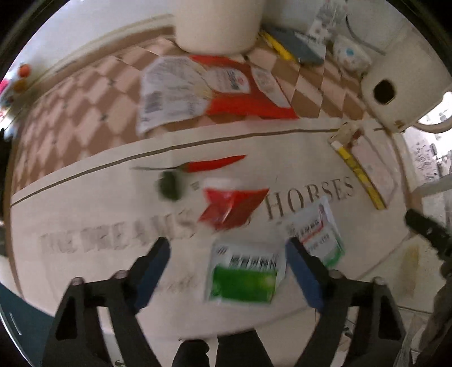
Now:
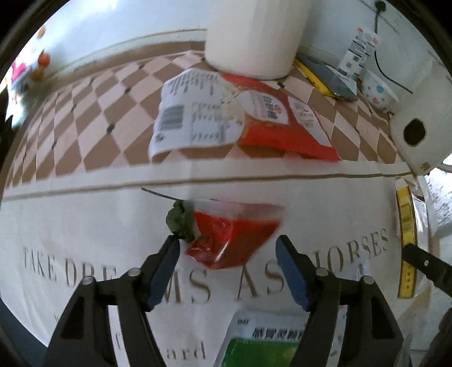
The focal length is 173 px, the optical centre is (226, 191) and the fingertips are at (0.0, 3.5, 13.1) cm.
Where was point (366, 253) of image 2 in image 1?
[326, 196]
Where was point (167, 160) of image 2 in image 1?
[153, 135]
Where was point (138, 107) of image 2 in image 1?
[123, 95]
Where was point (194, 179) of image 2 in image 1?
[175, 145]
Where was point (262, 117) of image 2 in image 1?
[226, 89]
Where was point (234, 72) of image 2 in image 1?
[202, 53]
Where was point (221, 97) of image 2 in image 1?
[190, 79]
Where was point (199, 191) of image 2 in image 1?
[179, 154]
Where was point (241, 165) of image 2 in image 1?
[210, 130]
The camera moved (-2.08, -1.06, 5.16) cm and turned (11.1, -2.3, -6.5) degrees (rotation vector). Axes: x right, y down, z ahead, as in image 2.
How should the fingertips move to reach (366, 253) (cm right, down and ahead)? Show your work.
Same point in image 1: (326, 196)
Lens distortion: too large to triangulate
Estimated depth ≈ 14.2 cm
Right of the camera ≈ 16.2 cm
Down from the camera ≈ 7.2 cm
From the fingertips = (right, down, depth) - fingertips = (16.2, 7.2, 14.2) - (0.0, 3.5, 13.1) = (16.2, 3.7, 1.1) cm
Between the fingers? no
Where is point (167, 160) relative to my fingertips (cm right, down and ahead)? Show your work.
Same point in image 1: (153, 135)
Lens distortion: too large to triangulate
Estimated depth ≈ 17.0 cm
Right of the camera ≈ -6.1 cm
Down from the camera ≈ -3.2 cm
From the fingertips = (right, down, depth) - fingertips = (-6.1, -3.2, 17.0) - (0.0, 3.5, 13.1) = (-6.1, -6.7, 3.9) cm
Between the fingers? no
